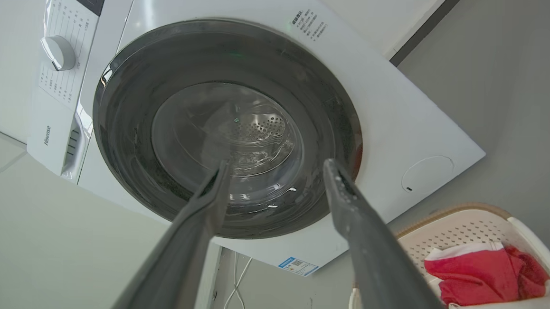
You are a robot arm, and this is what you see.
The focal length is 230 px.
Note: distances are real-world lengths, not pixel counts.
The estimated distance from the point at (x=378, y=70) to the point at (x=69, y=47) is 51.2 cm.
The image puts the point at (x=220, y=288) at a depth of 138.7 cm.
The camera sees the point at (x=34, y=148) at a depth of 49.9 cm.
